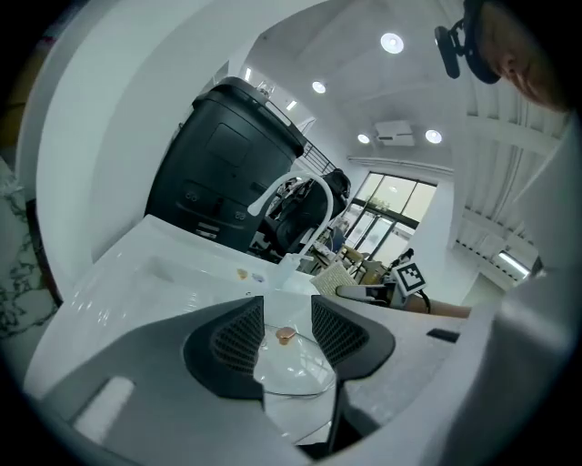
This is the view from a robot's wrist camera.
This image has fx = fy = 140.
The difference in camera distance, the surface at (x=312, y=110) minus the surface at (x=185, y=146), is 4.30 metres.
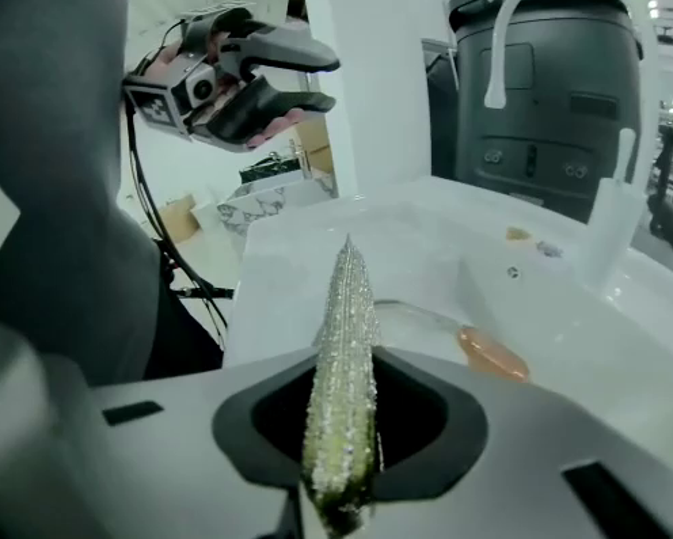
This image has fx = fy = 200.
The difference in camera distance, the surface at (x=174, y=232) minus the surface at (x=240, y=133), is 2.72 metres.
